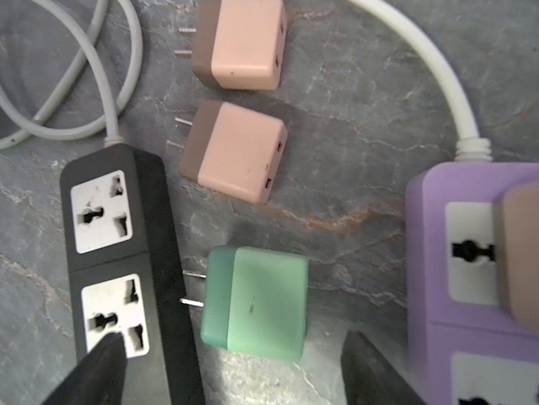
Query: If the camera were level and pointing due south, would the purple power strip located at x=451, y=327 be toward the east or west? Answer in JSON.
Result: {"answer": "west"}
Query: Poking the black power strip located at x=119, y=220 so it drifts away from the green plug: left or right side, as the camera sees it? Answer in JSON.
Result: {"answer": "right"}
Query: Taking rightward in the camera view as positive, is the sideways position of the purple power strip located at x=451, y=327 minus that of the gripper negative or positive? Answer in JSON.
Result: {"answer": "positive"}
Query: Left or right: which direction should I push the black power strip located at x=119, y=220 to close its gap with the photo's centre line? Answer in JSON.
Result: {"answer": "right"}
